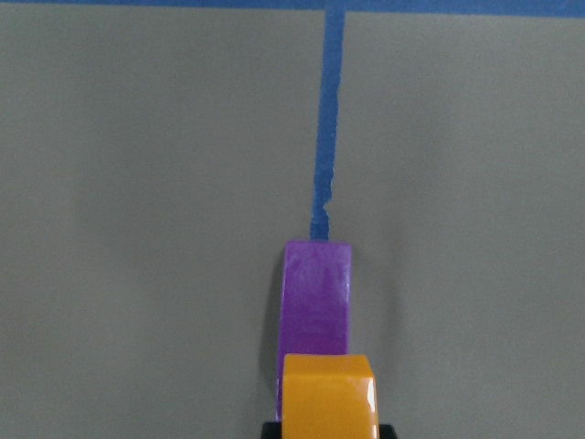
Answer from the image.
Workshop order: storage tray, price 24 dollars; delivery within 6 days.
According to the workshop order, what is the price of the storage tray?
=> The price of the storage tray is 24 dollars.
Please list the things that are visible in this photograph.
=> An orange block, a purple block, strips of blue tape, a grey surface and small dark gripper parts are visible.
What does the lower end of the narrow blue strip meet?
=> The end of the purple block
What is the distance between the camera and the point at column 138, row 230? Give it in mm. Roughly is fine.
=> 226
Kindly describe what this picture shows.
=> The picture shows an orange block close to the camera, partly covering a purple block on a plain grey surface marked with blue tape.
